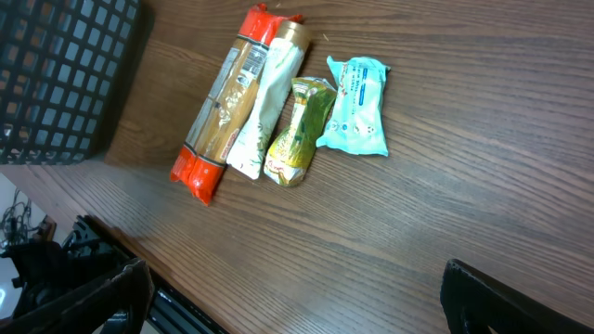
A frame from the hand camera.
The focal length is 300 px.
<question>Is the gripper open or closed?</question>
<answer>The gripper is open.</answer>
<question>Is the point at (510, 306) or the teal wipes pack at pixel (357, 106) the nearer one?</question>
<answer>The point at (510, 306).</answer>
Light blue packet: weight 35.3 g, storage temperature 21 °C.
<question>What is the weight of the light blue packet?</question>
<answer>The light blue packet weighs 35.3 g.</answer>
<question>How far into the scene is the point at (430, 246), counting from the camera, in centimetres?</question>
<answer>Approx. 33.5 cm.</answer>
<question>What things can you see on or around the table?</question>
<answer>There is a red and brown package, a white tube, a green and yellow packet, a light blue packet, a dark slotted basket, and some black equipment at the lower left.</answer>
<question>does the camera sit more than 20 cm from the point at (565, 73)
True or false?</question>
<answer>True.</answer>
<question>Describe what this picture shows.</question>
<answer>Four packaged items lie side by side on a brown wood-grain table near a dark slotted basket, with black gripper fingers at the bottom edge.</answer>
